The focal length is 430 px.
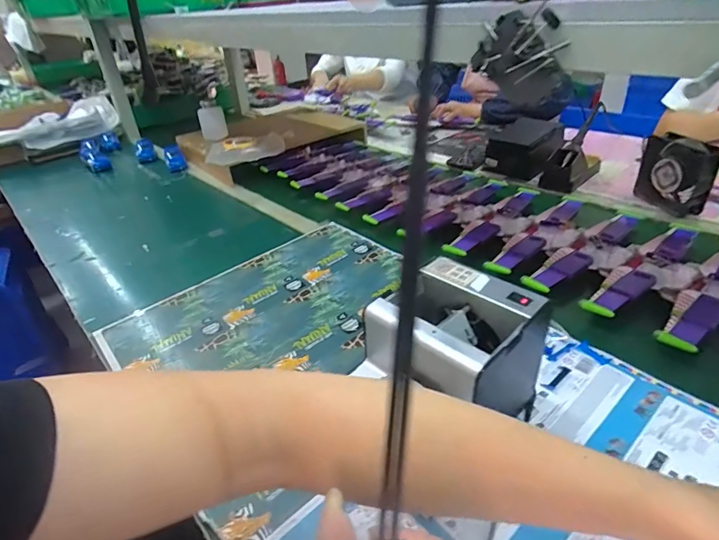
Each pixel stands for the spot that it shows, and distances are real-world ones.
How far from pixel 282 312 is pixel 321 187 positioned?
1.584 feet

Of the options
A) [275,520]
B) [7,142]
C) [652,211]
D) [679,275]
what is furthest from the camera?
[7,142]

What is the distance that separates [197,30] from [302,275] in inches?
25.06

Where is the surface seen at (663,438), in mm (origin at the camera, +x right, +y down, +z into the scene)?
(300, 166, 429)

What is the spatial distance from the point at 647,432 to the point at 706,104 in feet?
3.271

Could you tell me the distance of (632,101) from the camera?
7.304 feet

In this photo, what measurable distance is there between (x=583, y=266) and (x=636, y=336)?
11.7cm

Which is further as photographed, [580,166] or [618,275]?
[580,166]

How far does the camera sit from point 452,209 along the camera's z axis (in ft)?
2.757

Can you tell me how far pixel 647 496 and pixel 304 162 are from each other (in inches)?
41.15

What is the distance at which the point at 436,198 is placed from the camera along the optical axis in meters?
0.887

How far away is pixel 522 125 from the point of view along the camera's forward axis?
3.367 ft

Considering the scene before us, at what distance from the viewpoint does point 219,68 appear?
70.05 inches

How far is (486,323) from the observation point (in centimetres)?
43.5

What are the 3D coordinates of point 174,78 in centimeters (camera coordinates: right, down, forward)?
(-76.6, -79.3, 179.7)

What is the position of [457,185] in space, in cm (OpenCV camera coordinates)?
(21.0, -18.1, 93.9)

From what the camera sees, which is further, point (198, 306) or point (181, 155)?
point (181, 155)

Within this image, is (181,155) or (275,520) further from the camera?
(181,155)

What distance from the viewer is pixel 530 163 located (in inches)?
37.66

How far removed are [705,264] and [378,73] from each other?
133.1 cm

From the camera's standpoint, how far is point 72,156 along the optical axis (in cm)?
144.8

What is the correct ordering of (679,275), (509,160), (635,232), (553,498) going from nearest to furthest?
(553,498) → (679,275) → (635,232) → (509,160)

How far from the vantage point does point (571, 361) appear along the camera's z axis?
51.8cm
